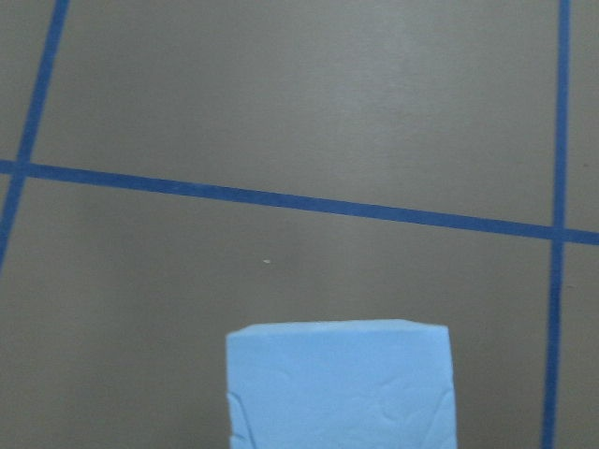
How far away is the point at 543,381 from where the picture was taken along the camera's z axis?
0.30 meters

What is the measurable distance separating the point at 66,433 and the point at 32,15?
0.29m

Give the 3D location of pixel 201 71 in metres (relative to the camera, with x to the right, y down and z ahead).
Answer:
(-0.072, -0.111, 0.315)

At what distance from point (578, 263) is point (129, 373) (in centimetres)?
32.1

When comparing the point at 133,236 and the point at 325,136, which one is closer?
the point at 133,236

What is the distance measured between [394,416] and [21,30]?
0.35m

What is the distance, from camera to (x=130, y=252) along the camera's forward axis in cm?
29.1

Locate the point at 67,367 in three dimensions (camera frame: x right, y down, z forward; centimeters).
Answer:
(-14.8, 9.2, 27.6)

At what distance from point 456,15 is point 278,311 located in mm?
266

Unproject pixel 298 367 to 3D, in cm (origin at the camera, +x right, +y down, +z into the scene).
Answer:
(-0.1, 4.7, 14.0)

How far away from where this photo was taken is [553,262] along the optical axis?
31.1 cm

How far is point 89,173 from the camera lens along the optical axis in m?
0.30

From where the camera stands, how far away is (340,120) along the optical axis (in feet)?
1.04

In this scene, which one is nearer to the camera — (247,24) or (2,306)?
(2,306)

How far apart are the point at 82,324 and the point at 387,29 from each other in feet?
0.99

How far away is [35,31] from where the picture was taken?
0.31 meters

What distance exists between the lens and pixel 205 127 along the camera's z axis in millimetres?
309

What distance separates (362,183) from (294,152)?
2.12 inches

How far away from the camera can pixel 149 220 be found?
295mm

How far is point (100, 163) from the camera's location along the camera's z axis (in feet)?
0.98
